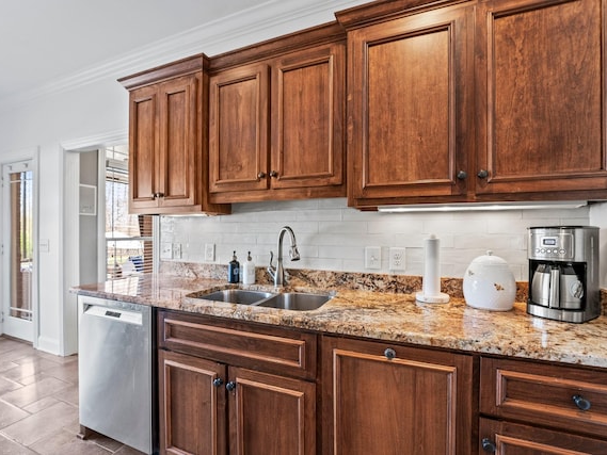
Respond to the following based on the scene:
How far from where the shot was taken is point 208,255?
97.3 inches

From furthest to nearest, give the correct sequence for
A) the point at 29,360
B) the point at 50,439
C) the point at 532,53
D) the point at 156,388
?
1. the point at 29,360
2. the point at 50,439
3. the point at 156,388
4. the point at 532,53

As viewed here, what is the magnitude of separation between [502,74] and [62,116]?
153 inches

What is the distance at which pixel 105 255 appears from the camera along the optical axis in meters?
3.57

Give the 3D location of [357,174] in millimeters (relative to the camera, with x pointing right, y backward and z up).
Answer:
(269, -1560, 263)

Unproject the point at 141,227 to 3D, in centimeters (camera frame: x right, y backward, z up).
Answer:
(-219, -434, 0)

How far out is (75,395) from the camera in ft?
8.36

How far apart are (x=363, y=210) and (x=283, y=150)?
56 centimetres

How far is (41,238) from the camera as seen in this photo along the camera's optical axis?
346 centimetres

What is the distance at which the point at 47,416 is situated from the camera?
7.43 feet

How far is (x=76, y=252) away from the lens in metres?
3.33

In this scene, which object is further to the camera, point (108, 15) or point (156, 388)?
point (108, 15)

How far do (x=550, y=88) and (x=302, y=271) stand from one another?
1.55m

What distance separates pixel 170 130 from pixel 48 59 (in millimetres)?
1789

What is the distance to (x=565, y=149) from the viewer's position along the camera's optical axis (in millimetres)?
1198

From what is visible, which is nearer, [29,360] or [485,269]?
[485,269]

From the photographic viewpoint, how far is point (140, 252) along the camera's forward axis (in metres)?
4.32

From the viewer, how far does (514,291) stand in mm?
1390

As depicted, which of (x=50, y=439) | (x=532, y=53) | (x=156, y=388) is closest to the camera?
(x=532, y=53)

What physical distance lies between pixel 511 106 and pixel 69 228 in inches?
152

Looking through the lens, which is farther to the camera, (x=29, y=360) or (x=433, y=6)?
(x=29, y=360)

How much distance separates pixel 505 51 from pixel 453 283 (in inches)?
43.4

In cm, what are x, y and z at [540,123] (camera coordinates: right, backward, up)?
(94, -123, 41)
